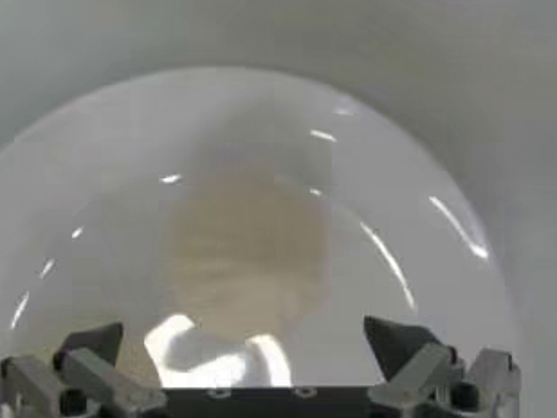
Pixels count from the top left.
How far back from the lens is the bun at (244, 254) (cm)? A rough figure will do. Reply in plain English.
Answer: From where the picture was taken, the bun at (244, 254) is about 30 cm away.
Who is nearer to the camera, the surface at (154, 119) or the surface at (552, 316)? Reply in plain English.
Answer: From the camera's viewpoint, the closer of the surface at (154, 119) and the surface at (552, 316) is the surface at (154, 119).
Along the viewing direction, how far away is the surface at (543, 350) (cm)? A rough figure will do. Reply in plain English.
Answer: The surface at (543, 350) sits 36 cm from the camera.
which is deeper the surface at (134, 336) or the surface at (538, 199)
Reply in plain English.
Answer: Comparing the surface at (538, 199) and the surface at (134, 336), the more distant object is the surface at (538, 199).
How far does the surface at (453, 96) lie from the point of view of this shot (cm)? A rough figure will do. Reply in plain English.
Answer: The distance between the camera and the surface at (453, 96) comes out to 34 cm.
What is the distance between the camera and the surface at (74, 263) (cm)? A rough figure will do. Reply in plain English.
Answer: The range from the camera to the surface at (74, 263) is 28 cm.
